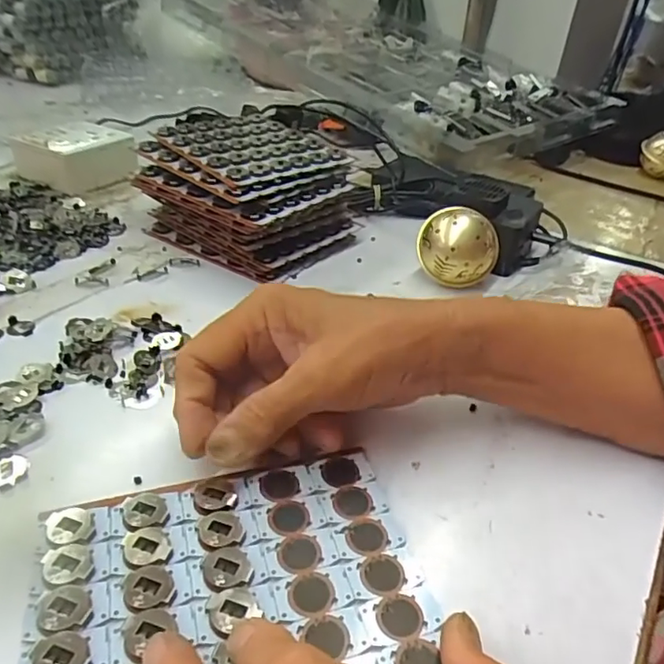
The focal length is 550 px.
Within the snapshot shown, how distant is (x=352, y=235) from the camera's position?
479 millimetres

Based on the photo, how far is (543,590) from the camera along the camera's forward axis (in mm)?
226

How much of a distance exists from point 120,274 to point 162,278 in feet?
0.103

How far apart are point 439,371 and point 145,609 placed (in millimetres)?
159

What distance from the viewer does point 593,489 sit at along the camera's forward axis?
27.1 cm

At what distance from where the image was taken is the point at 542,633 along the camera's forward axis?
0.211 m

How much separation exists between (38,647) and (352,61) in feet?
2.394

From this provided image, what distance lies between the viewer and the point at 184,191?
16.33 inches

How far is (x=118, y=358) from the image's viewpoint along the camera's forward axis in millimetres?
333

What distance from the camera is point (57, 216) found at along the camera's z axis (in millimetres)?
474

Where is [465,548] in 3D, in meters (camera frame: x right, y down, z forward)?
(0.058, 0.094, 0.239)

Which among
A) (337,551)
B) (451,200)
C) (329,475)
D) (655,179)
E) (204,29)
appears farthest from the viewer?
(204,29)

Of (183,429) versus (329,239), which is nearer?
(183,429)

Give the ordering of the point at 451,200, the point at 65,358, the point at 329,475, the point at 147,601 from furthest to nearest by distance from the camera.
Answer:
the point at 451,200
the point at 65,358
the point at 329,475
the point at 147,601

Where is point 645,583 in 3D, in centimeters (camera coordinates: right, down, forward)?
(13.1, 10.5, 23.0)

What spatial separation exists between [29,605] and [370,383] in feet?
0.517

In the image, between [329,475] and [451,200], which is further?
[451,200]

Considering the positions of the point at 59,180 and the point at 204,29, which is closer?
the point at 59,180

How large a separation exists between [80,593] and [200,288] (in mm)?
241

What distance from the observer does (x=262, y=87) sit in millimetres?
889

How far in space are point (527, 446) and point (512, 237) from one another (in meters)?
0.196

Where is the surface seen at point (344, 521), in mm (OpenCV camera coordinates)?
(5, 84, 245)

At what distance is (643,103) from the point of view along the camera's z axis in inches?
29.12
